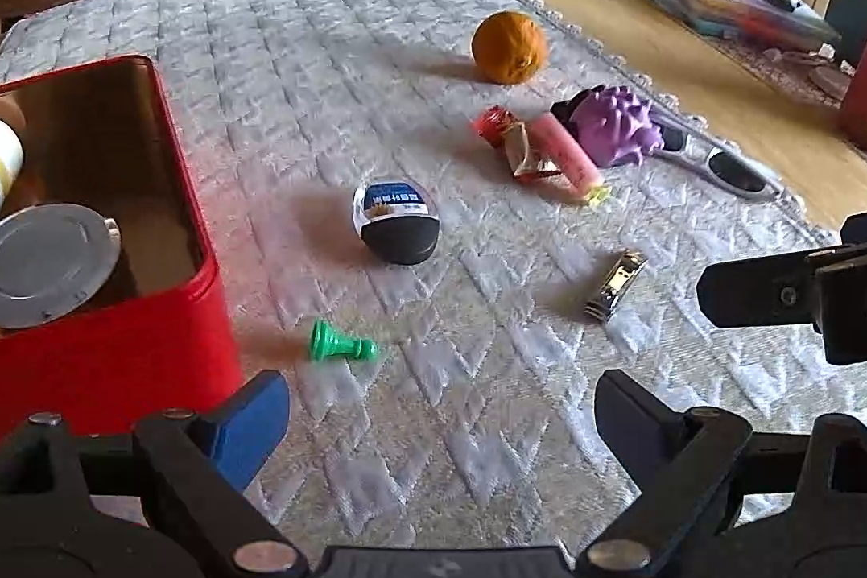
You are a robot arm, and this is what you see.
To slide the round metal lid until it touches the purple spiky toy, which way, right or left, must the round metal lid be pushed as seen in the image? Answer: right
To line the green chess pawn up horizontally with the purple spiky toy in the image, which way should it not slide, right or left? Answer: left
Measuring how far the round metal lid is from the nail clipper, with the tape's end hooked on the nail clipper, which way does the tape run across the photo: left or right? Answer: left
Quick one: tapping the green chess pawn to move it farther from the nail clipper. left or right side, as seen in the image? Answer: right
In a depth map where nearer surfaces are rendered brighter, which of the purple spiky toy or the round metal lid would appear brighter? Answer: the round metal lid
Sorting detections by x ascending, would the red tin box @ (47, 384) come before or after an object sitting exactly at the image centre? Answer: before
